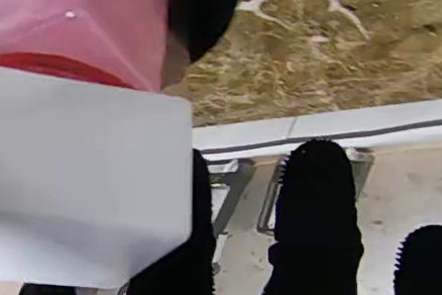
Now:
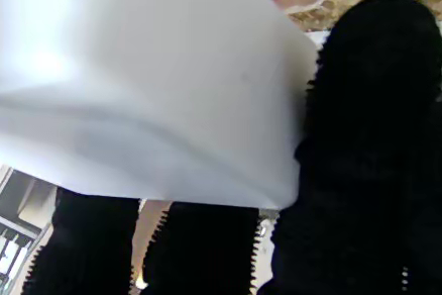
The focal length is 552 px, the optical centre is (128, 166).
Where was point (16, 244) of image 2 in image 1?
out of view
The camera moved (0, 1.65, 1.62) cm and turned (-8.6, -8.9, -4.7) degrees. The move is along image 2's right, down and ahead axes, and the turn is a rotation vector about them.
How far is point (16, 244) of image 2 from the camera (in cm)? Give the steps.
Same point in image 1: out of view, so can't triangulate
Estimated depth: about 93.8 cm
